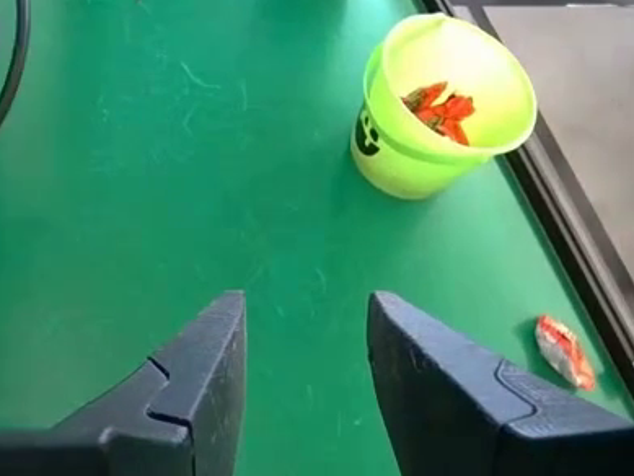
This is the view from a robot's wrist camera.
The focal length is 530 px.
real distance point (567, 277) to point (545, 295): 4 cm
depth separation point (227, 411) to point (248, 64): 46 cm
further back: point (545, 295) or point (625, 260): Point (625, 260)
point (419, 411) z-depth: 8 cm
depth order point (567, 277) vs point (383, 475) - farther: Point (567, 277)
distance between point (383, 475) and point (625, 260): 170 cm
